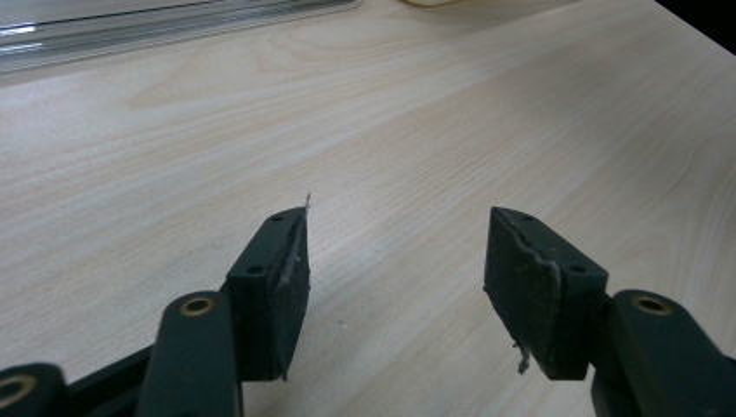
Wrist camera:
From the viewpoint of this photo, the point at (120,72) is 150 millimeters away.
The point at (73,73) lies at roughly 143 millimeters from the camera.
The distance between the lens and the point at (582,94) is 250 millimeters.
The distance between the lens and the point at (268,284) is 66 millimeters.
